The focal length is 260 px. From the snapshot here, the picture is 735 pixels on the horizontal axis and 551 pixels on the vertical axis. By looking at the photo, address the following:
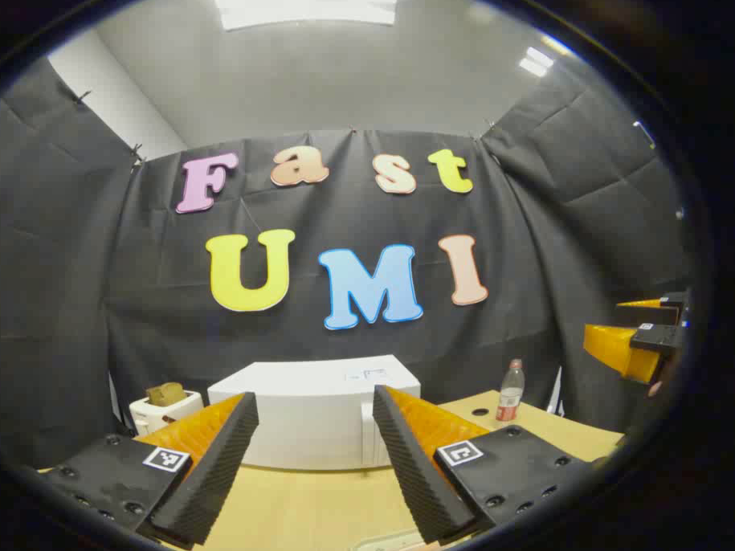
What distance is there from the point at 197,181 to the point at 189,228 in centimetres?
29.5

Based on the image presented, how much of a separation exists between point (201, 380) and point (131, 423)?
19.41 inches

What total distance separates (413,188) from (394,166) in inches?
6.10

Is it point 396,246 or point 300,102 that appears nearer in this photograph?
point 396,246

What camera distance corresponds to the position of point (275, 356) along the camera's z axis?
2.649ft

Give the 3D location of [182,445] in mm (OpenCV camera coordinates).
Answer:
(-68, 80, 61)

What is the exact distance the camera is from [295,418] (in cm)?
42.9

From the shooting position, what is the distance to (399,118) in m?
2.154

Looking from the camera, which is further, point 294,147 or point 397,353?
point 294,147

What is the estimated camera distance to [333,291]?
0.900 meters

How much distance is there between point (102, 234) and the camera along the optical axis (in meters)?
0.628

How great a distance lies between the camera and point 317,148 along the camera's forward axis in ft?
3.497

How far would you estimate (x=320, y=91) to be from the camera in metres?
1.791

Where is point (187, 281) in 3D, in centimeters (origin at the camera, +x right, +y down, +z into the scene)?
(-66.2, 2.5, 78.4)

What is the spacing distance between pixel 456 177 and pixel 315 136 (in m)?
0.745

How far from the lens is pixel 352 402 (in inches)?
17.59

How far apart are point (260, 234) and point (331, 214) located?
0.962ft

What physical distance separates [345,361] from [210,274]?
1.961 feet

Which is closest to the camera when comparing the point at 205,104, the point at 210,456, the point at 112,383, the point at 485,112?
the point at 210,456

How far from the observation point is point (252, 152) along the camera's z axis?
102.7cm

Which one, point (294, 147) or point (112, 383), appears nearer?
point (112, 383)

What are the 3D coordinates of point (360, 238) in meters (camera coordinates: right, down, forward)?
(-0.025, -0.159, 0.980)

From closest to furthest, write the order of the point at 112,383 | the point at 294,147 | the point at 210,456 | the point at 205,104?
1. the point at 210,456
2. the point at 112,383
3. the point at 294,147
4. the point at 205,104
